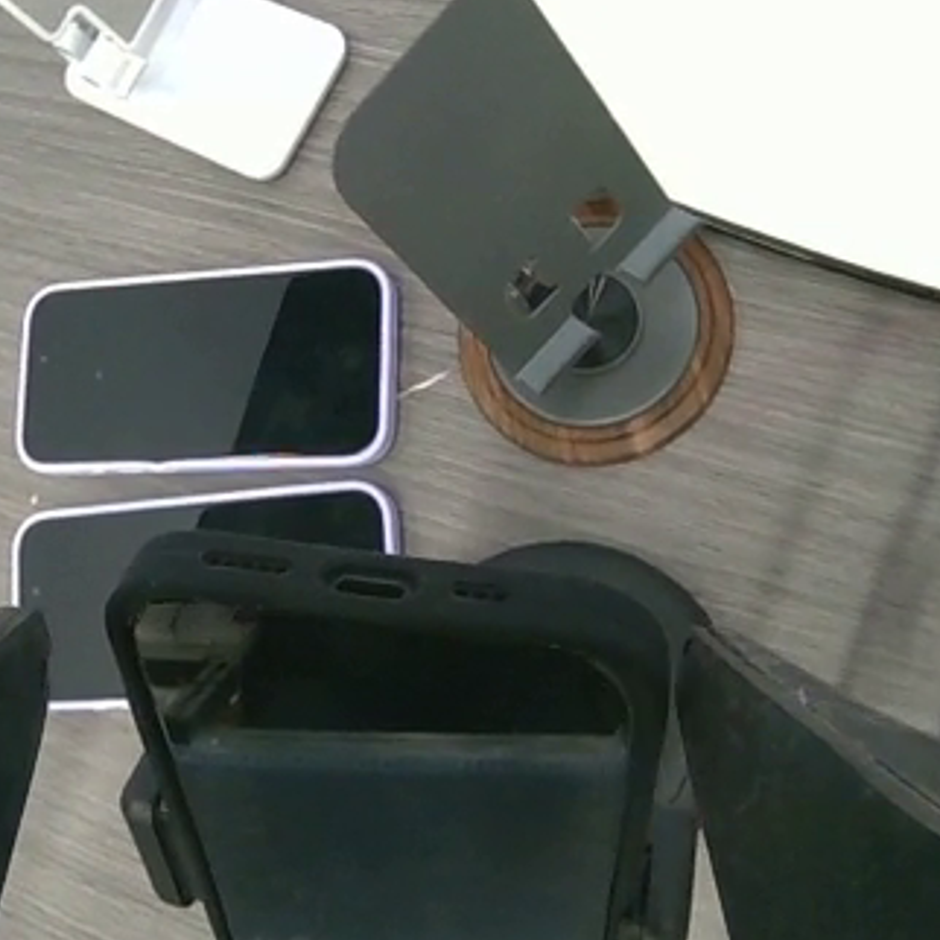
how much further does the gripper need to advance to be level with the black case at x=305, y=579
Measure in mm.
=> It's 8 mm.
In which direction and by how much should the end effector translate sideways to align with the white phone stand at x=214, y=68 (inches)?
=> Maybe 2.5 in left.
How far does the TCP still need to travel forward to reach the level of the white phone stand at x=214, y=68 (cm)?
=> Approx. 33.9 cm.
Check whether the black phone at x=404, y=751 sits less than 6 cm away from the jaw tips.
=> Yes
